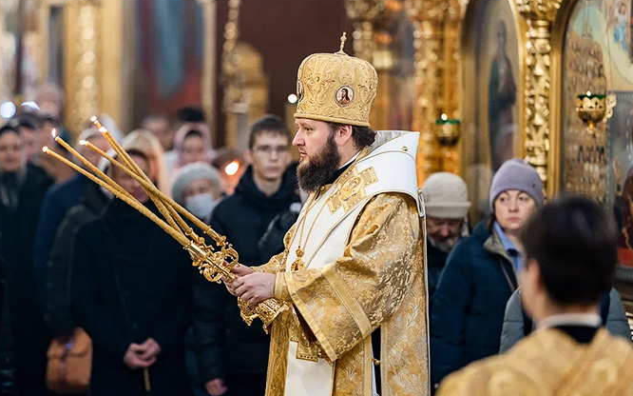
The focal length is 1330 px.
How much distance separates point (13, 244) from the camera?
8.02 m

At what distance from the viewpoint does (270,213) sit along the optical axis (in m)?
6.14

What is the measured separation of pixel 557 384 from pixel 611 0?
3949 millimetres

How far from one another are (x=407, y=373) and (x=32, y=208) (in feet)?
14.3

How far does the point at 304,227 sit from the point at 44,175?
165 inches

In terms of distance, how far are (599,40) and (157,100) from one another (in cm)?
1319

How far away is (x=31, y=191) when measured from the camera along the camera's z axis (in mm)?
8227

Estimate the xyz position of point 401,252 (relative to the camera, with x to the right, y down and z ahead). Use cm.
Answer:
(27, 17, 426)

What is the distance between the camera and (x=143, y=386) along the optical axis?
20.0 ft

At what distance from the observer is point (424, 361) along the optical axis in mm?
4419

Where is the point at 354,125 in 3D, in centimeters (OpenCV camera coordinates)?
(13, -25, 454)

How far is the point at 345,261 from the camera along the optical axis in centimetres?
420

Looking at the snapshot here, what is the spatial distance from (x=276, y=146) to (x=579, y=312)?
372cm

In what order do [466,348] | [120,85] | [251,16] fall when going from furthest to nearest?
[120,85] > [251,16] > [466,348]

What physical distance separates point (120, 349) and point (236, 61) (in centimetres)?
844

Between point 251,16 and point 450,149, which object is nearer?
point 450,149

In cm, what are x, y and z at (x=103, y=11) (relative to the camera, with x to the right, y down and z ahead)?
(-294, -256, 1833)

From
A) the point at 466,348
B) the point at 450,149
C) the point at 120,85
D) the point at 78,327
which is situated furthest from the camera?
the point at 120,85

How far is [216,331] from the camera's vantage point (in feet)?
19.3

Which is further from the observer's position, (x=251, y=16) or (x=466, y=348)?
(x=251, y=16)

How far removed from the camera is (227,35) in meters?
14.7

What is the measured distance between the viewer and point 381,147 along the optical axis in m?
4.54

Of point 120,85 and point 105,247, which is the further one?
point 120,85
